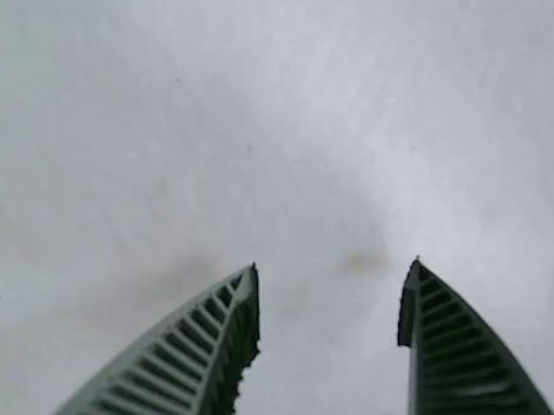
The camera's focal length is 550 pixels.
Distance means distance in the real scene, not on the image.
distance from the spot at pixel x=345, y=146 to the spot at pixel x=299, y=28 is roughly 0.032 m
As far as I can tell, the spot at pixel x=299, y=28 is 0.139 m from the camera.
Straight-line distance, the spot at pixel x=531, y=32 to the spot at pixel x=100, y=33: 0.110 m.
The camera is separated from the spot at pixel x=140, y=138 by 0.138 m.
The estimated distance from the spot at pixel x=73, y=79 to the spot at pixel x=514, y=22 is 0.113 m.
